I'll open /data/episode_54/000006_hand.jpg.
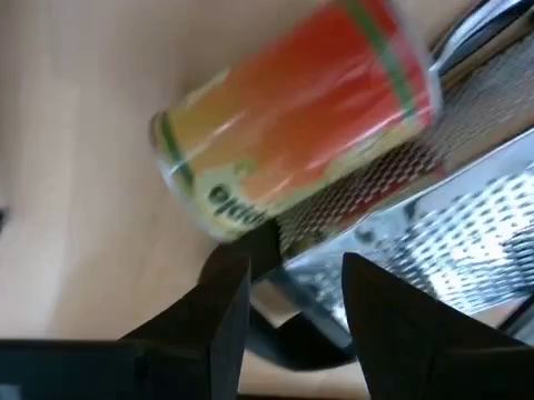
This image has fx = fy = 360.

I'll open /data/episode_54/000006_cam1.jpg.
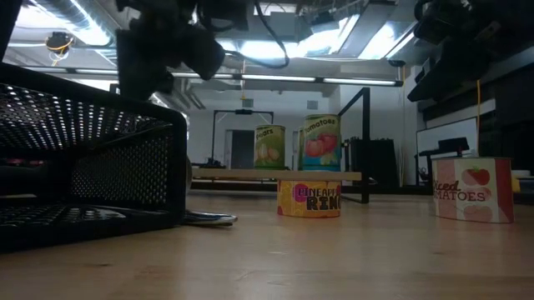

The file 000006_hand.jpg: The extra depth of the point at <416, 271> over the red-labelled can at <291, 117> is 0.057 m.
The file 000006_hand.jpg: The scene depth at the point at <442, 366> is 0.056 m.
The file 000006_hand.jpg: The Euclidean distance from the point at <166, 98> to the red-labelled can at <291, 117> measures 0.079 m.
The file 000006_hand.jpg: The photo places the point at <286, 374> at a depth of 0.311 m.
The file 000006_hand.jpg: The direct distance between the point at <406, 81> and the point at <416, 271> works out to 0.099 m.
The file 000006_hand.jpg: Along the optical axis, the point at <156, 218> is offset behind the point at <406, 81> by 0.087 m.
